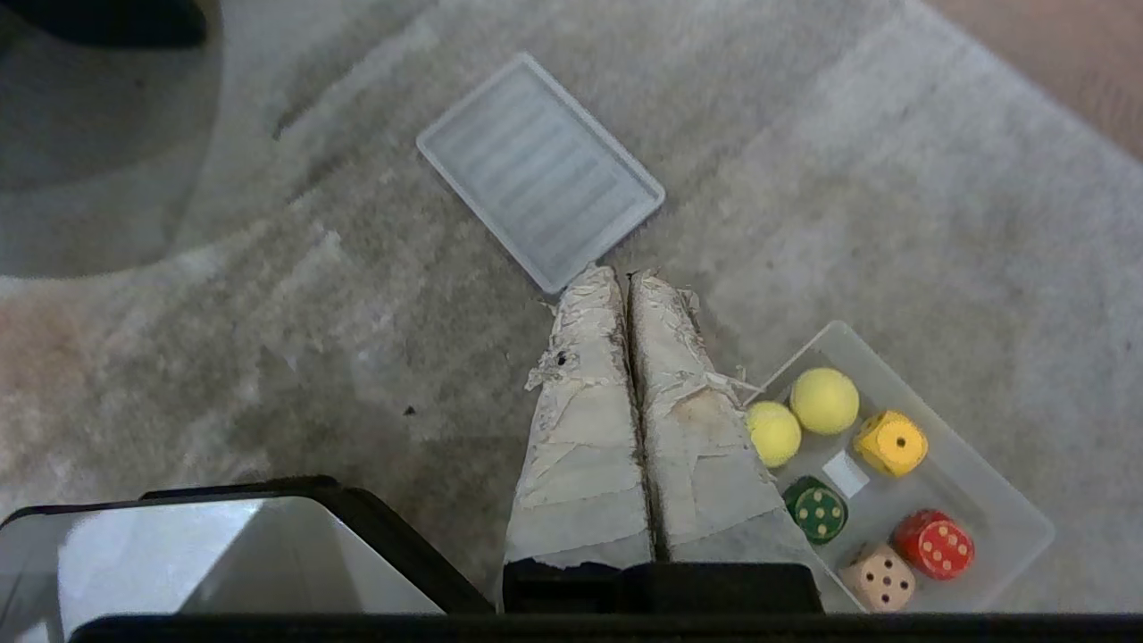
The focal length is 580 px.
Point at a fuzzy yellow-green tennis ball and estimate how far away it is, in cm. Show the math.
Location: (823, 398)
Edges: (790, 401), (858, 401)
Size in the image = 858 - 790 = 68 px
True size ≈ 6.3 cm
Depth = focal length · true size / size in the image = 580 · 6.3 / 68 = 53.7 cm
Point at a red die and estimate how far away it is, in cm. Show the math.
Location: (930, 538)
Edges: (913, 565), (955, 523)
Size in the image = √((955 - 913)² + (565 - 523)²) = 59 px
True size ≈ 5.6 cm
Depth = focal length · true size / size in the image = 580 · 5.6 / 59 = 55.1 cm
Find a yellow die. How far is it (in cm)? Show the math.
Location: (890, 443)
Edges: (872, 465), (911, 421)
Size in the image = √((911 - 872)² + (465 - 421)²) = 59 px
True size ≈ 5.7 cm
Depth = focal length · true size / size in the image = 580 · 5.7 / 59 = 56.0 cm
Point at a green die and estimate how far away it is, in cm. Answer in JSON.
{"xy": [815, 505], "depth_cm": 54.2}
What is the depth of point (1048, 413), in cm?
58.8
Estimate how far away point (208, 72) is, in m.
0.780
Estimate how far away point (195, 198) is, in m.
0.741
